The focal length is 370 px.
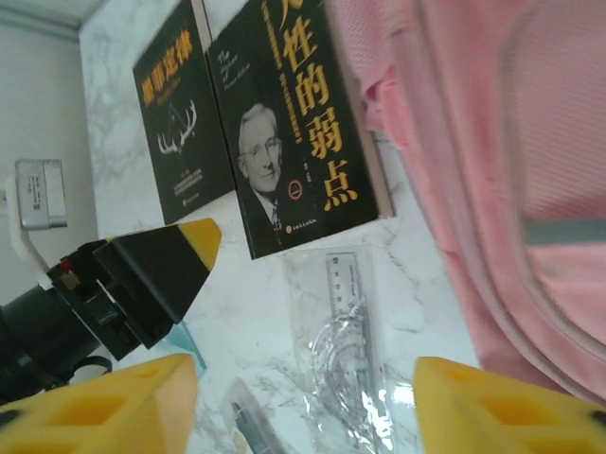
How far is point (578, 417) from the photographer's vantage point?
0.202 feet

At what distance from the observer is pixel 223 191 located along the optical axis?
356 mm

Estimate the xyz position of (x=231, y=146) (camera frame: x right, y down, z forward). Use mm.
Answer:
(-66, -77, 344)

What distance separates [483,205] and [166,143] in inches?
14.22

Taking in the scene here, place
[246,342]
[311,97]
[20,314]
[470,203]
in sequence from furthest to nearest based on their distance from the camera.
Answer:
1. [246,342]
2. [311,97]
3. [20,314]
4. [470,203]

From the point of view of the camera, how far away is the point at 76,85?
659mm

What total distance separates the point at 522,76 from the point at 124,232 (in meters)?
0.553

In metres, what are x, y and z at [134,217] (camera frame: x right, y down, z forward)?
(-0.240, -0.018, 0.531)

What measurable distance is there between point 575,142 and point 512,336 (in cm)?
8.4

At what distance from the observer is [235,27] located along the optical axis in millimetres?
325

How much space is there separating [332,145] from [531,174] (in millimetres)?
144

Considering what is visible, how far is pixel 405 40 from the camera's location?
0.168 meters

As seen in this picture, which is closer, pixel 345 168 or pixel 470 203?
pixel 470 203

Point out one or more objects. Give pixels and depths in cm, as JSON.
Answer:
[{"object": "antler design", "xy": [190, 117], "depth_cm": 38.2}, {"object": "big pink cloth backpack", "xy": [568, 114], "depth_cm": 12.9}]

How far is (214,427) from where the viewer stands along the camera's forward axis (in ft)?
1.435

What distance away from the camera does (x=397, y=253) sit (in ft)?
0.843

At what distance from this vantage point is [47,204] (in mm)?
226

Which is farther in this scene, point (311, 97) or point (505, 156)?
point (311, 97)
